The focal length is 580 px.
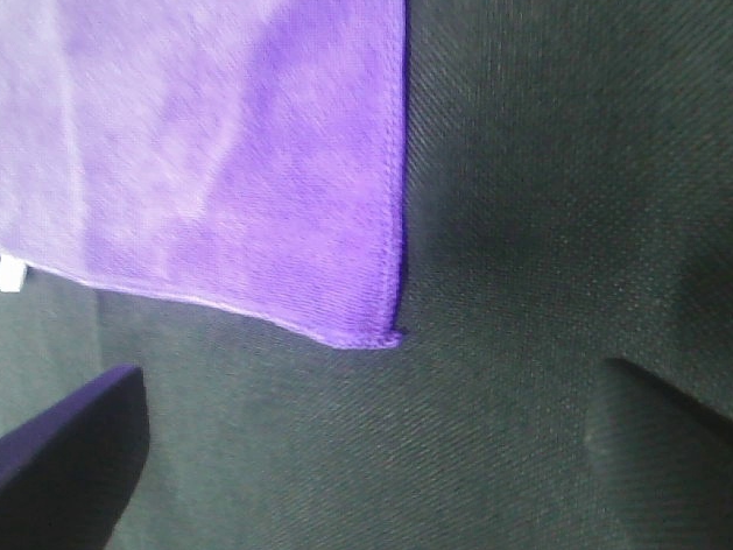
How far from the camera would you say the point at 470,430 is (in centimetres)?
18.7

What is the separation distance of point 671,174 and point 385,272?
84 mm

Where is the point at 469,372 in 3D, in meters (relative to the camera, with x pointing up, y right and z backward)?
(-0.030, 0.031, -0.180)

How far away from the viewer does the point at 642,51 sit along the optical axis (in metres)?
0.130

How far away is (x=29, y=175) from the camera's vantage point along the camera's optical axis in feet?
0.907

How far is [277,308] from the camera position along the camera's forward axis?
21.5cm

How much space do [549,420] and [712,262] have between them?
0.063m

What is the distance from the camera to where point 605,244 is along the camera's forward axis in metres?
0.147

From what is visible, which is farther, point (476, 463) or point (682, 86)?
point (476, 463)

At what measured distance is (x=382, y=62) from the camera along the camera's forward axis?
0.537 ft

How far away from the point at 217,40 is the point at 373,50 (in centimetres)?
5.9

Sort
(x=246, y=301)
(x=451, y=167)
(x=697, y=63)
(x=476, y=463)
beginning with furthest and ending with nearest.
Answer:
1. (x=246, y=301)
2. (x=476, y=463)
3. (x=451, y=167)
4. (x=697, y=63)

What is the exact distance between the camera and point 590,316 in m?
0.154

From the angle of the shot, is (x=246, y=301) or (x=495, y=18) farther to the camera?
(x=246, y=301)

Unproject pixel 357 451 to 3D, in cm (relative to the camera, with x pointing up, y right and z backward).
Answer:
(-6.5, -0.3, -21.7)

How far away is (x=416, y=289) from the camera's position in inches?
7.12

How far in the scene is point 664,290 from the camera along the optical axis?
143 millimetres

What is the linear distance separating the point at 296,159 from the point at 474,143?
2.45 inches

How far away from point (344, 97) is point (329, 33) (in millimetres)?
19

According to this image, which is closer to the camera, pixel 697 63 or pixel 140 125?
pixel 697 63

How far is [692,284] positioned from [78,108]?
0.233 metres

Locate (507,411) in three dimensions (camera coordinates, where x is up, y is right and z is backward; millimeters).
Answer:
(-41, 42, -177)

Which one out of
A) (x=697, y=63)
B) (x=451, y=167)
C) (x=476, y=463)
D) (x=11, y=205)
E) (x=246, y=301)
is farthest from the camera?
(x=11, y=205)
